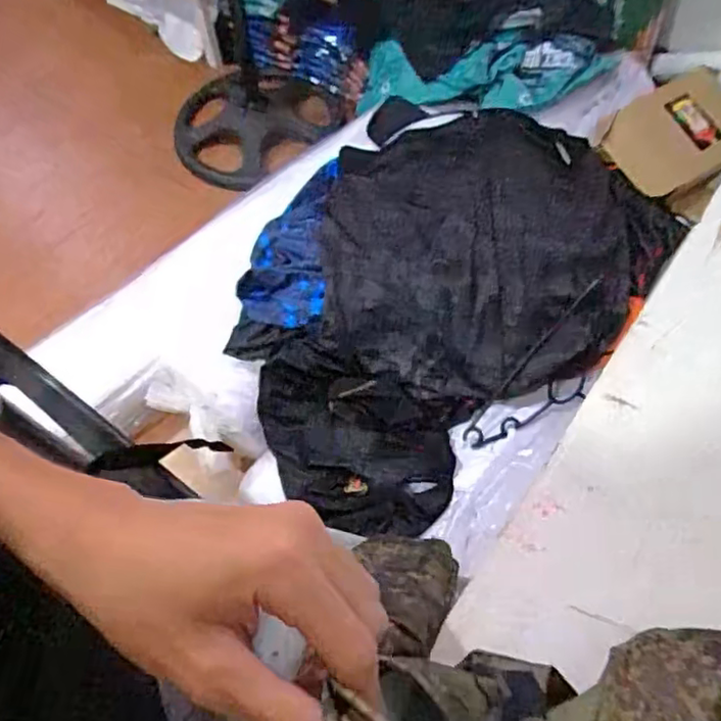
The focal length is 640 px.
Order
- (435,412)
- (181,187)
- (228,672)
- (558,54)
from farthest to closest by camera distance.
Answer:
(181,187) > (558,54) > (435,412) > (228,672)

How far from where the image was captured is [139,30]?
2080 mm

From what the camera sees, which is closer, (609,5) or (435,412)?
(435,412)

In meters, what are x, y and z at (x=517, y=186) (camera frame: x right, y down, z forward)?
(0.292, -0.325, 1.194)

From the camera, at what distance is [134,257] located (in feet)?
6.259

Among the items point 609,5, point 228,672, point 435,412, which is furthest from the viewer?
point 609,5

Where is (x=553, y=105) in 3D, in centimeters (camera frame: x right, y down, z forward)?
(44.2, -58.5, 147.1)

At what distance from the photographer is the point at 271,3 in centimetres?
181.3

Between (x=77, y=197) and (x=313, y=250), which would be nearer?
(x=313, y=250)

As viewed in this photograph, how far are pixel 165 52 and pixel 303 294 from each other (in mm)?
1308

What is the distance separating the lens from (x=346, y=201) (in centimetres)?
130.4

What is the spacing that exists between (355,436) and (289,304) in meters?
0.285

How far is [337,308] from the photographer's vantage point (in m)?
1.206

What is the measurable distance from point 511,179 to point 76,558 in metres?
1.121

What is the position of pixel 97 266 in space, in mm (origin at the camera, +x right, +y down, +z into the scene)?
(-799, -287, 1947)

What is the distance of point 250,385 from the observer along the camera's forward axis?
1189 millimetres

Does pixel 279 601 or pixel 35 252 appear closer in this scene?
pixel 279 601

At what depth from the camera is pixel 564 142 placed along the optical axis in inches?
48.19

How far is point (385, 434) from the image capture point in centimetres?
113.2

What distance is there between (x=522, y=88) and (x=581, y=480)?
1.308 meters

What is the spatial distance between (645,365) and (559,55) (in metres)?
1.231

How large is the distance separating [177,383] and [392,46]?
1025mm

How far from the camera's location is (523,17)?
142.0 cm
